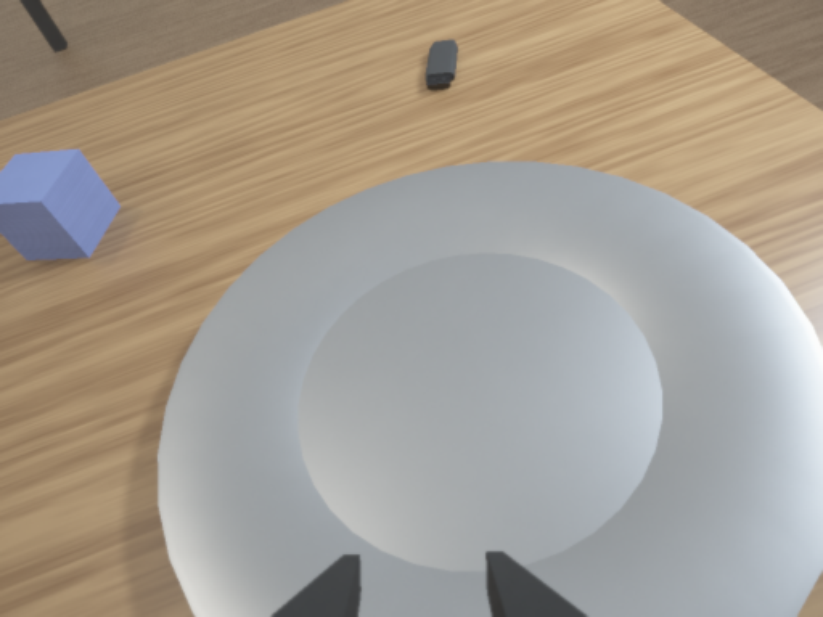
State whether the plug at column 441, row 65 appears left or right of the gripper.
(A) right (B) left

(A) right

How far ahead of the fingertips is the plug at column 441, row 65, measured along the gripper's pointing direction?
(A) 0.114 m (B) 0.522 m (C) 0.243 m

(C) 0.243 m

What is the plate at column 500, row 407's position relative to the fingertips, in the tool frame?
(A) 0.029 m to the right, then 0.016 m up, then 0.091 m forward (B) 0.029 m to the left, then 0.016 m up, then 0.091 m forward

(A) 0.029 m to the right, then 0.016 m up, then 0.091 m forward

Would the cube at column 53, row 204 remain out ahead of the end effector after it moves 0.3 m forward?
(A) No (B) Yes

(A) No

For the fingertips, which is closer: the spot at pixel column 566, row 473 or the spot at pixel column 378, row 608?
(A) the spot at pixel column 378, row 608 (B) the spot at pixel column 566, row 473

(A) the spot at pixel column 378, row 608

